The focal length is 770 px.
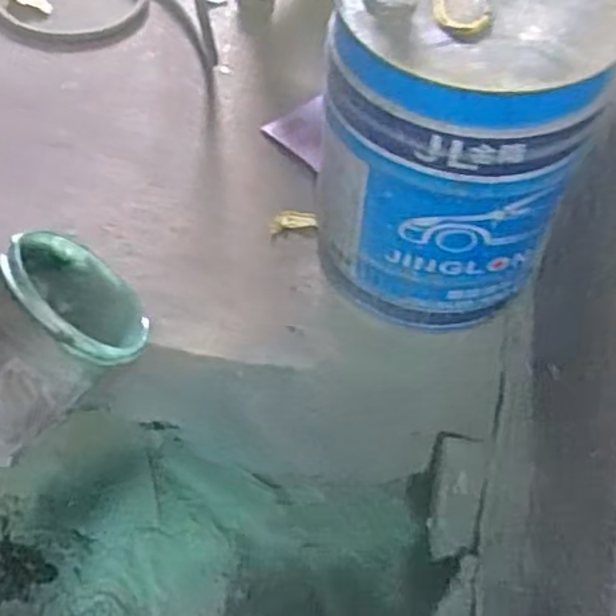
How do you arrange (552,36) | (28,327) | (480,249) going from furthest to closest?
(480,249)
(552,36)
(28,327)

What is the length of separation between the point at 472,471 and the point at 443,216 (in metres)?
0.266

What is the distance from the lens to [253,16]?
1.291 meters

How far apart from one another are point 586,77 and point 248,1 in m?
0.799

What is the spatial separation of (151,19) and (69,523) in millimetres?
775

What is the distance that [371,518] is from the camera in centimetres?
103.4

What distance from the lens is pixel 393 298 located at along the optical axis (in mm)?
864

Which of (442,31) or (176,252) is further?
(176,252)

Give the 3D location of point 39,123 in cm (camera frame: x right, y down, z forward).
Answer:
(-38.7, -26.6, 108.6)

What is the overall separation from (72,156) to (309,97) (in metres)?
0.354

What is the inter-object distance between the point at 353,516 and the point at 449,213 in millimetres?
476

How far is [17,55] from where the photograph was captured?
1166mm

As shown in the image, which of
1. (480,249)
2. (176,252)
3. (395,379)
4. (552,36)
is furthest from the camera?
(176,252)

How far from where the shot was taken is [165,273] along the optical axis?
0.932 m

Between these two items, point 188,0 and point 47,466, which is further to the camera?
point 188,0

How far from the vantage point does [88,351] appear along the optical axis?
0.405 meters

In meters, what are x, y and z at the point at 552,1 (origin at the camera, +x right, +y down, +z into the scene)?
(0.223, -0.280, 0.701)

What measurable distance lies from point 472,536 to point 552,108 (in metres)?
0.422

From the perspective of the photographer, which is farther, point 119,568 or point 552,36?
point 119,568

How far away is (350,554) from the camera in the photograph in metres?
1.007

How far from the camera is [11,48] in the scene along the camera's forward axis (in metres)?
1.171

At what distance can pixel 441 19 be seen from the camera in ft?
2.236

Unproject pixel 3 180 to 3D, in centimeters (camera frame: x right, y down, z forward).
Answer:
(-41.3, -17.3, 102.4)
